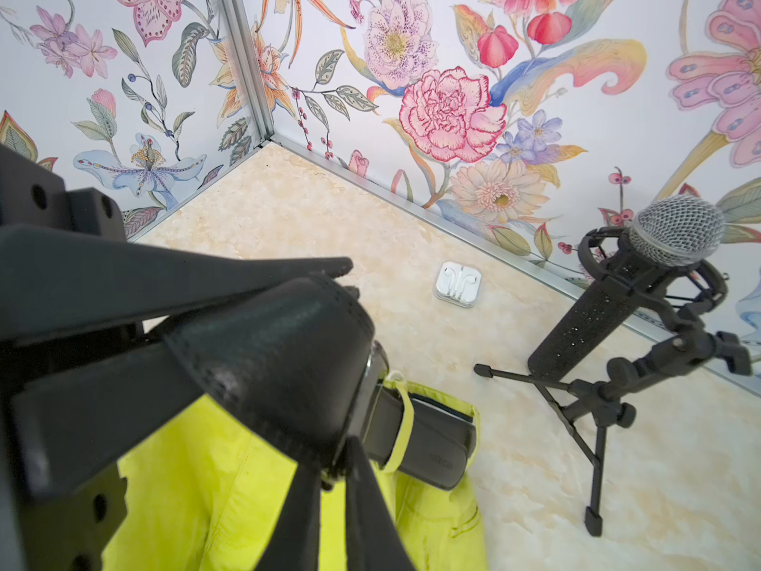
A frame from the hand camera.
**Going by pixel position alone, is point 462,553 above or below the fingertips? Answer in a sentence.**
Point 462,553 appears below the fingertips in the frame.

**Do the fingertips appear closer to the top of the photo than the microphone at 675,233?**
No.

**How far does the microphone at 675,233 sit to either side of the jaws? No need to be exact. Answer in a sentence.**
In the left-right direction, the microphone at 675,233 is displaced from the claw by 0.25 m to the right.

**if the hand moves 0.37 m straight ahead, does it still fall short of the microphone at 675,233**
no

